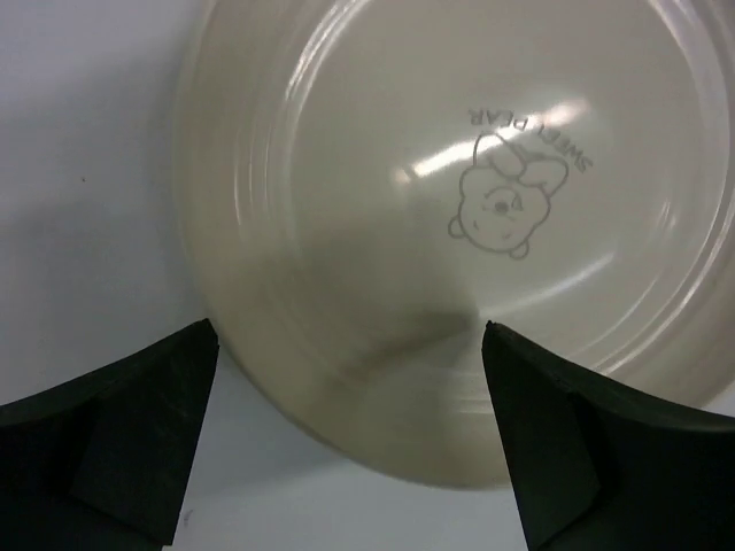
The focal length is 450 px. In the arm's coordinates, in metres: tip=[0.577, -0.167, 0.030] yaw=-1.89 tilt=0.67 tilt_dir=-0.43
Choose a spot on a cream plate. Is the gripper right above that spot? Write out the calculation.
Cream plate: at (407, 172)
Spot straight below the gripper: (351, 332)
Gap right in the image ≈ 0.018 m
Gap up in the image ≈ 0.051 m
Image right, in the arm's axes = (cos(yaw), sin(yaw)) = (cos(-1.89), sin(-1.89)) = (-0.314, -0.949)
Image up, in the arm's axes = (-sin(yaw), cos(yaw)) = (0.949, -0.314)
Move = gap right · image right + gap up · image up = 0.018 · (-0.314, -0.949) + 0.051 · (0.949, -0.314) = (0.043, -0.033) m
Target = tip + move = (0.577, -0.167) + (0.043, -0.033) = (0.620, -0.200) m
Distance to move = √(0.043² + (-0.033)²) = 0.054 m
Lined up (within 0.02 m)? 0.054 ≥ 0.02, so no
